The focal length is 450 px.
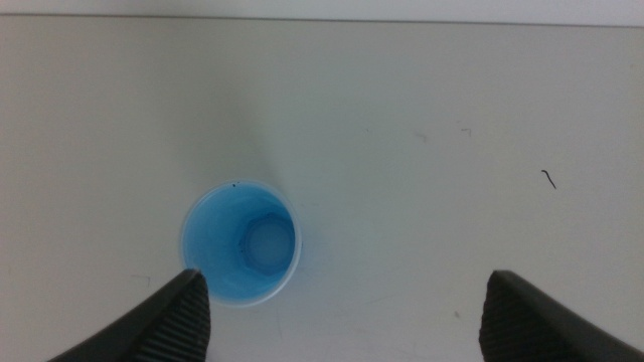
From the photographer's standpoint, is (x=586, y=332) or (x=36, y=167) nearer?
(x=586, y=332)

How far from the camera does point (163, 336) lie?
8.9cm

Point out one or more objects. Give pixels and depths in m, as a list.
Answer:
- cup [239,242]: 0.336 m

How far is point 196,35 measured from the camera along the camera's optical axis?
1.279 ft

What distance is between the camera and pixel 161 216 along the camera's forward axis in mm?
364

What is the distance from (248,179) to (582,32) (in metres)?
0.281

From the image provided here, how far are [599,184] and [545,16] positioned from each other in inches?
5.25

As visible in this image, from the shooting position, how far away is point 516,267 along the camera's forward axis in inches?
12.73

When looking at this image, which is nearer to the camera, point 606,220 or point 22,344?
point 606,220

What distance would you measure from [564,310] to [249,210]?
250 millimetres

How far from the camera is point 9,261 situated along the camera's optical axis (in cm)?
37.0

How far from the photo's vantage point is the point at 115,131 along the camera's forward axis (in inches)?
15.07

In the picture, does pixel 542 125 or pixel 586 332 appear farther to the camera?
pixel 542 125

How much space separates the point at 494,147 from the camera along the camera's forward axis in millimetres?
341

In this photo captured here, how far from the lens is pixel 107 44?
0.399 meters

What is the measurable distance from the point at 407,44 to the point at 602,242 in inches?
8.02

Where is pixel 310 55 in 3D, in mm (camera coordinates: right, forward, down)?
(-10, 374, -102)

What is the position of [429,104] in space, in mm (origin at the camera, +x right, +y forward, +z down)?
(83, 354, -59)
